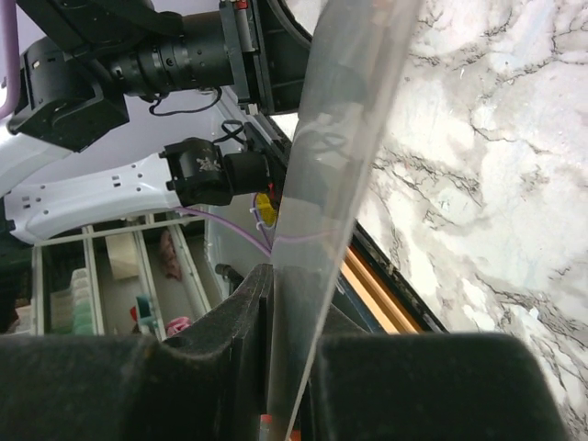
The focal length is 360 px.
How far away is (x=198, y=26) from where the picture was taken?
0.898 feet

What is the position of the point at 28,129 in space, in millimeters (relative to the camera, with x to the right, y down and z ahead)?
(-216, -75, 287)

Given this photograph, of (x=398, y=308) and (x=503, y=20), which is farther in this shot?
(x=398, y=308)

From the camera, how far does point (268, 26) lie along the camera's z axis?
268 millimetres

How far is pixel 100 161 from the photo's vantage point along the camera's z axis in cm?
73.3

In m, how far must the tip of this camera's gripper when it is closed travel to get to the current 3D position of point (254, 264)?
0.57

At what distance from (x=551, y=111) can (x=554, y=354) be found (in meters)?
0.15

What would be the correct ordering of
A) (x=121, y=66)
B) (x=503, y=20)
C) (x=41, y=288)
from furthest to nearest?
(x=41, y=288) > (x=121, y=66) > (x=503, y=20)

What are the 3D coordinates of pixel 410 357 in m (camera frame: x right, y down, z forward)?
(0.010, 0.012, 0.032)

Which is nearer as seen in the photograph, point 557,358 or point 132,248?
point 557,358

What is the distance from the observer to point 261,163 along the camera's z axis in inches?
20.86

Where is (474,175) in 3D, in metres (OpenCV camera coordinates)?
(0.124, -0.033, 0.250)

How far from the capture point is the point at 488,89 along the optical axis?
9.05 inches

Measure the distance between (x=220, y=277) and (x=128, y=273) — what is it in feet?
6.97

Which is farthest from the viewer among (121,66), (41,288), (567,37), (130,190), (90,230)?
(90,230)

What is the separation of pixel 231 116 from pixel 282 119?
0.21 m

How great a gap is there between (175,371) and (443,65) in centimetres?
27.8

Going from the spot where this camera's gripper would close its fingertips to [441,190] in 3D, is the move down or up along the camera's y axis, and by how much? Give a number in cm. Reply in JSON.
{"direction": "up", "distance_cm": 4.4}

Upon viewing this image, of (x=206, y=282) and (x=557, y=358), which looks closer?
(x=557, y=358)

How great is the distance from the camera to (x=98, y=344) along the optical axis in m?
0.03

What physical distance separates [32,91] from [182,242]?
278.7 cm

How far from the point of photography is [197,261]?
2.90m

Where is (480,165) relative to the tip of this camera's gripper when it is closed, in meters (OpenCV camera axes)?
(0.132, -0.058, 0.096)

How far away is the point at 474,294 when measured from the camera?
268mm

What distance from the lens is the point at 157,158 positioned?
470 mm

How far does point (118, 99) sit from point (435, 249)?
0.29 metres

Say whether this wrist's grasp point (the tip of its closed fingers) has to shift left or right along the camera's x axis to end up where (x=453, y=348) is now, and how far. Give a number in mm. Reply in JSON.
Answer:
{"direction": "right", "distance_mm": 20}
